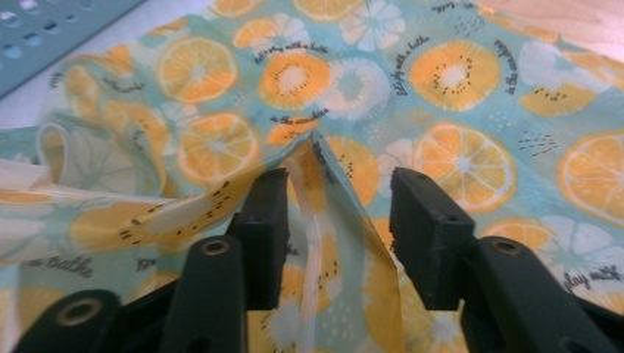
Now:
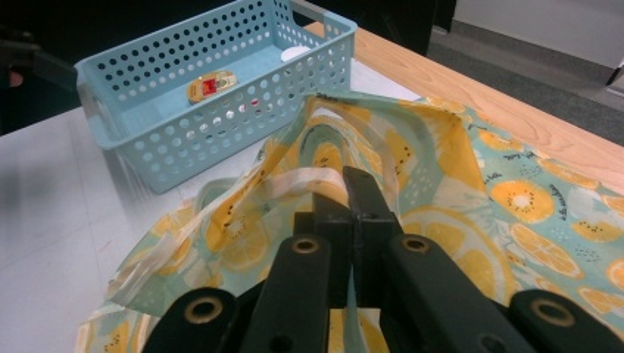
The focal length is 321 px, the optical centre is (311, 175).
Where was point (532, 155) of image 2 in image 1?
[470, 5]
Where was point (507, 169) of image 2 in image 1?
[436, 28]
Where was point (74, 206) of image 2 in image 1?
out of view
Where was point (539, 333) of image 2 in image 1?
on the gripper
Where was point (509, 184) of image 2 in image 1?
[439, 51]
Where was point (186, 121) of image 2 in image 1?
out of view
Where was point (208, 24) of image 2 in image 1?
out of view
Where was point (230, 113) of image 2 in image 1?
out of view
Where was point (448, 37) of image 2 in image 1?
out of view
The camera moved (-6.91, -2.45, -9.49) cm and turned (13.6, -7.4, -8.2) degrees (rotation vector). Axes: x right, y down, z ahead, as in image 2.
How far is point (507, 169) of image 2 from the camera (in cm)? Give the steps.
Match in image 1: (436, 28)
Lens distortion: small
Corrected for the turn = (436, 28) rotated by (-13.6, 7.4, 8.2) degrees = (490, 128)
Parallax in y = 128 - 169 = -41 px
Pixels from centre = 128 - 175 = -47 px
Depth = (focal length × move down - pixels from centre × move ahead) / parallax = (321 × (-2.45) - (-47) × (-9.49)) / (-41) = (-786.45 - 446.03) / (-41) = -1232.48 / (-41) = 30.1 cm
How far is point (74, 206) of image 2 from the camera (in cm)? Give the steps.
Match in image 1: out of view, so can't triangulate
Estimated depth ≈ 34.8 cm
